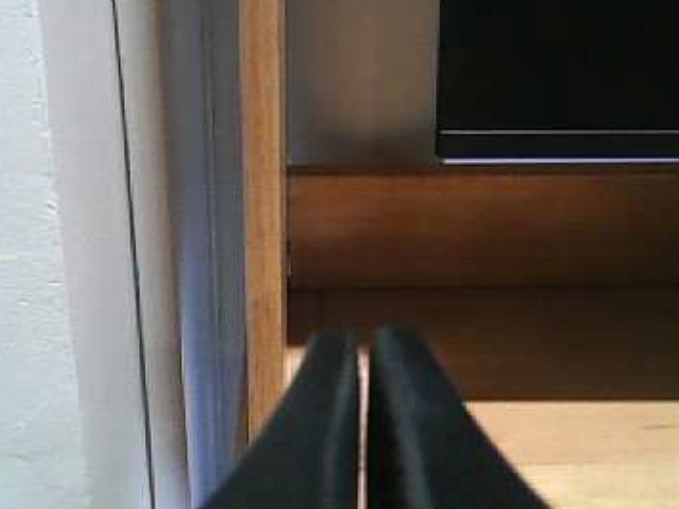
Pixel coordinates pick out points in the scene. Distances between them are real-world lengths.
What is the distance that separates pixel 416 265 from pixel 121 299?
0.225 m

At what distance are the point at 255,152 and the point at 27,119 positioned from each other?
8.6 centimetres

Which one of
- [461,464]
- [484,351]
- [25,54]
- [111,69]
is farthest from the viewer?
[484,351]

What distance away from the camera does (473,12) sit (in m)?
0.399

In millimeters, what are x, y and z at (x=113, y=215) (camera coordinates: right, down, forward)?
(-108, -19, 455)

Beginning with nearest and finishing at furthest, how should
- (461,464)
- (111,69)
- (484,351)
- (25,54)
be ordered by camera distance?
(461,464) < (25,54) < (111,69) < (484,351)

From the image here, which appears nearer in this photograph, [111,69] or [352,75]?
[111,69]

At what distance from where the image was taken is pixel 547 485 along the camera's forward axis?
1.509 feet

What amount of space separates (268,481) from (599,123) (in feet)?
1.198

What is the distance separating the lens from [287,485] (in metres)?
0.084

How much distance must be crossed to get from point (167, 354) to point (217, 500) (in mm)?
493

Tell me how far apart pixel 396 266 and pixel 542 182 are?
0.111 meters

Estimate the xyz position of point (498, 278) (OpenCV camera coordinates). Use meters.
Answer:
(0.107, 0.016, 0.642)

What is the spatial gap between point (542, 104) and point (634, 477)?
0.624 ft

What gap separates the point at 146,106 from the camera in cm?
51.1

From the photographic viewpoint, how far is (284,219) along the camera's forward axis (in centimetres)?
41.2

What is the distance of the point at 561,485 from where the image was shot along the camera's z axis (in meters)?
0.463

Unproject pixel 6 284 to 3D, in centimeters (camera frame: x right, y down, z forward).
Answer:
(-13.4, 1.1, 38.9)

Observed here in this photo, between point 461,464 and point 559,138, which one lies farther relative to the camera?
point 559,138

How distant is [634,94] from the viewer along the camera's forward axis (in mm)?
414

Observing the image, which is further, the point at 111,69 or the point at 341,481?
the point at 111,69

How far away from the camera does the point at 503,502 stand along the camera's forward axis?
81 millimetres

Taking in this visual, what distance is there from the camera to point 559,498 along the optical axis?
0.449m
